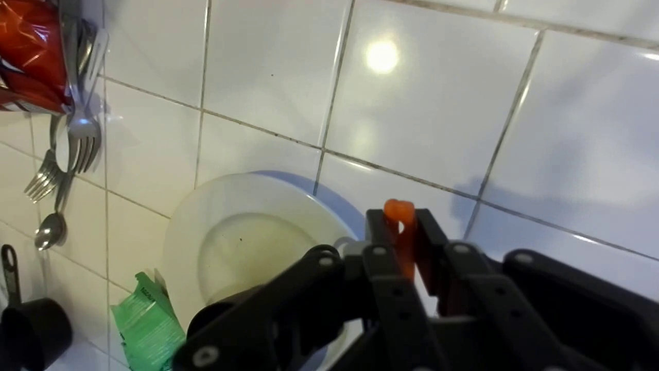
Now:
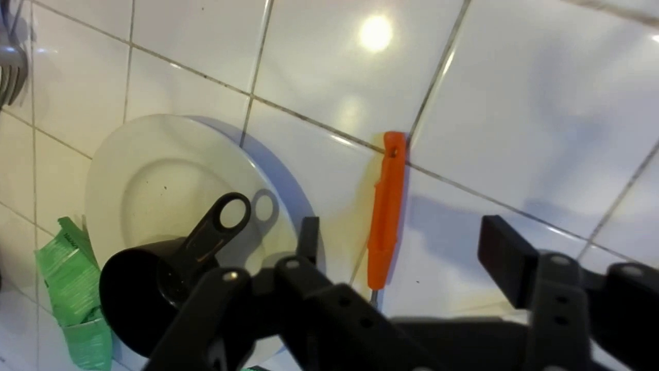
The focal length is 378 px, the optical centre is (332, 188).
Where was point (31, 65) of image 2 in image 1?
[104, 134]
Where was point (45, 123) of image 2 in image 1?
[118, 186]
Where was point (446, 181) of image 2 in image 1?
[524, 218]
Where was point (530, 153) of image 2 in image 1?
[609, 187]
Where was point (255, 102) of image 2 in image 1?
[327, 155]
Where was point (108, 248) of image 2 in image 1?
[186, 300]
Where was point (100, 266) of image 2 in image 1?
[179, 319]
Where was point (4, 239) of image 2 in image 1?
[75, 295]
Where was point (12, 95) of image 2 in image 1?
[87, 163]
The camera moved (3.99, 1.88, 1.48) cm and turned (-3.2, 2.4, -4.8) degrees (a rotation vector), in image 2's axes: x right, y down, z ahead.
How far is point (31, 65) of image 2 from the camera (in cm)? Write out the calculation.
Same point in image 1: (104, 134)
Lens distortion: small
Corrected for the turn = (104, 134) rotated by (3.2, -2.4, 4.8) degrees = (86, 90)
Shift in x = 86 - 31 = 55 px
Pixels from centre = 86 - 332 = -246 px
Depth = (focal length · move right - pixels from centre · move ahead) / shift = (378 · 3.99 - (-246) · 1.48) / 55 = (1508.22 - (-364.08)) / 55 = 1872.3 / 55 = 34.0 cm
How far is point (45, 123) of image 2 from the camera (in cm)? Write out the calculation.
Same point in image 1: (118, 186)
Lens distortion: small
Corrected for the turn = (118, 186) rotated by (3.2, -2.4, 4.8) degrees = (98, 145)
Shift in x = 98 - 45 = 53 px
Pixels from centre = 98 - 332 = -234 px
Depth = (focal length · move right - pixels from centre · move ahead) / shift = (378 · 3.99 - (-234) · 1.48) / 53 = (1508.22 - (-346.32)) / 53 = 1854.54 / 53 = 35.0 cm
